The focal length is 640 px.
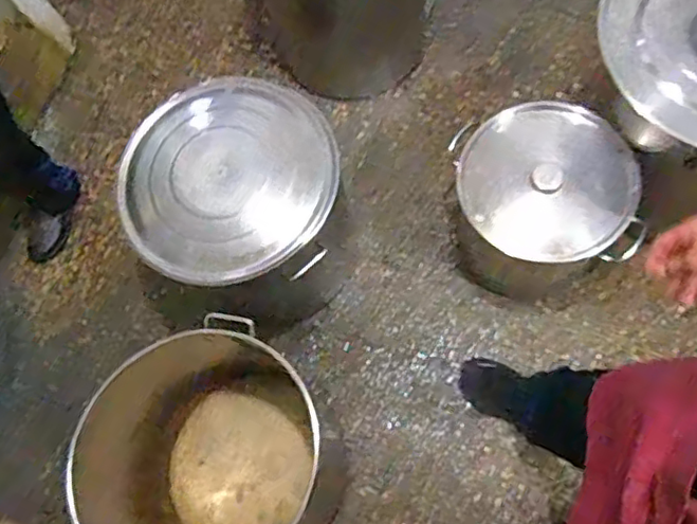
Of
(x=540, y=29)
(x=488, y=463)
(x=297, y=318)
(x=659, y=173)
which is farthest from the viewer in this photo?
(x=540, y=29)

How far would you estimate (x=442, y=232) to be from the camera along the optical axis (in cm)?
164.7

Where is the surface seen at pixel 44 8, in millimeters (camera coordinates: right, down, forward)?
(-847, -705, 1775)

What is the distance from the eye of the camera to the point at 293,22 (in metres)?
1.852

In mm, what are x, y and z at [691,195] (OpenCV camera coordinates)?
(650, -126, 1210)

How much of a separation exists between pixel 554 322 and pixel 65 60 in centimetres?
157.2

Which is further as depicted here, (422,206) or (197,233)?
(422,206)

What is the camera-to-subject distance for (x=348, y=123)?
1794 millimetres

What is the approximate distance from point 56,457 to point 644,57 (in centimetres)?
161.9

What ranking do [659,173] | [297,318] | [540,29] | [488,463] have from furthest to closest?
1. [540,29]
2. [297,318]
3. [488,463]
4. [659,173]

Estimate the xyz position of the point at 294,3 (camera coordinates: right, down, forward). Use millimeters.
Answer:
(-154, -735, 1813)

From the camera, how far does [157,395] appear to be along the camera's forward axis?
5.061 feet

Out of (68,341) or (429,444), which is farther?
(68,341)

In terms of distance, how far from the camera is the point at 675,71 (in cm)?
118.8

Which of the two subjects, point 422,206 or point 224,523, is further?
point 422,206

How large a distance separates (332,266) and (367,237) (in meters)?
0.119

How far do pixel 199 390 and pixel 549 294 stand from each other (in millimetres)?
890

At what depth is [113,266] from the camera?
5.743ft

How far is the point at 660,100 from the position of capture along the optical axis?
3.838 ft

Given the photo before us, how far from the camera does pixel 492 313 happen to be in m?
1.570

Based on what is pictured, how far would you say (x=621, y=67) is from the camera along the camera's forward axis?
119.2 centimetres

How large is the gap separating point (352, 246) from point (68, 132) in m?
0.903

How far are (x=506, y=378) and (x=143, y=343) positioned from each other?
933 mm
